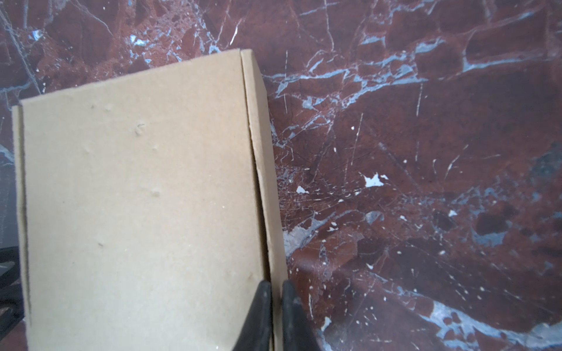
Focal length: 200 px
I need to point straight at the cardboard box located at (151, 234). How much left/right, how much up/down, in centimeters? Tell me briefly. -> 6.8 cm left and 1.3 cm up, then it's aligned.
